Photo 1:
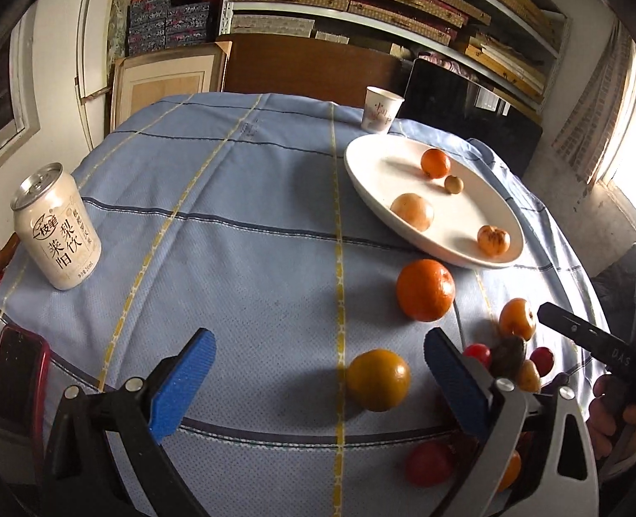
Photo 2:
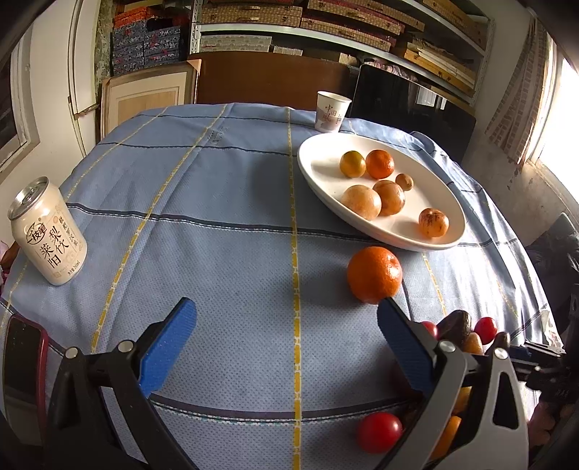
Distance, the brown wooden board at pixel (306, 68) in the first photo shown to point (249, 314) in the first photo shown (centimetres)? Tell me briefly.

They're about 124 centimeters apart.

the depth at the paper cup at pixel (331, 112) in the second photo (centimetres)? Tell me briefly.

Around 40 centimeters.

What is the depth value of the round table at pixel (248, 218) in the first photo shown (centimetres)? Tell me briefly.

The round table at pixel (248, 218) in the first photo shown sits about 23 centimeters away.

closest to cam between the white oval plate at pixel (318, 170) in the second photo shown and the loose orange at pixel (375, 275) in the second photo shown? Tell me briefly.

The loose orange is nearer the lens.

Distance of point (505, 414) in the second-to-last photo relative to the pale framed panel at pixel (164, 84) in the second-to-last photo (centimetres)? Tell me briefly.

145 centimeters or so.

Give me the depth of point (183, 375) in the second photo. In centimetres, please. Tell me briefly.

Approximately 12 centimeters.

